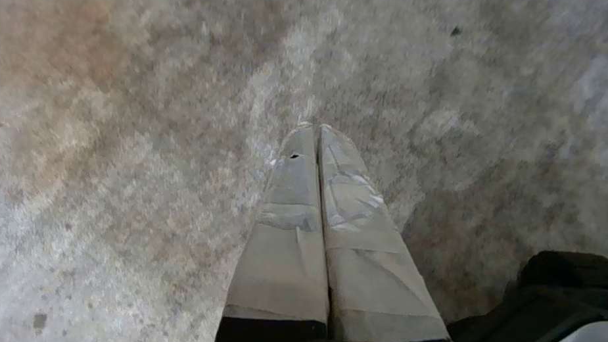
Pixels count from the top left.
Prompt: What's the depth of pixel x=227, y=176 in this frame? Give it in inches. No need to be exact.
Response: Approximately 22 in

Prompt: For this photo, is pixel x=558, y=306 or pixel x=131, y=123 closer to the camera?
Response: Pixel x=558, y=306

Prompt: So how far is pixel x=572, y=256 from pixel x=200, y=84? Give it in inches. No need to be exact.
Response: Approximately 20 in

Prompt: Estimate how far pixel x=107, y=190 lies from pixel x=467, y=143 in the physical scene. Give it in inches. No need to be exact.
Response: Approximately 19 in

